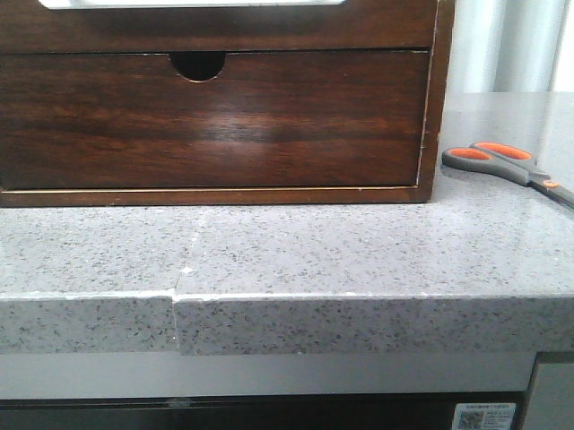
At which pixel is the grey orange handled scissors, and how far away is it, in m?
(477, 157), 0.434 m
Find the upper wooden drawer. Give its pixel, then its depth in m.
(26, 26), 0.300 m
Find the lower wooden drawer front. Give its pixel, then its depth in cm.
(70, 121), 32.5 cm
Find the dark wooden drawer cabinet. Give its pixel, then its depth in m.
(345, 104), 0.318 m
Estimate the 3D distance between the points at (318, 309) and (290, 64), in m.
0.173
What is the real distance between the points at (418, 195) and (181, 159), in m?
0.184
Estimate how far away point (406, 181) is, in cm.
34.0
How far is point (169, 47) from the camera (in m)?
0.305
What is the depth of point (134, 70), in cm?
31.1
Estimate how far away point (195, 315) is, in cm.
24.1
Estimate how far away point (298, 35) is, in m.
0.301
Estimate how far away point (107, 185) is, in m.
0.344
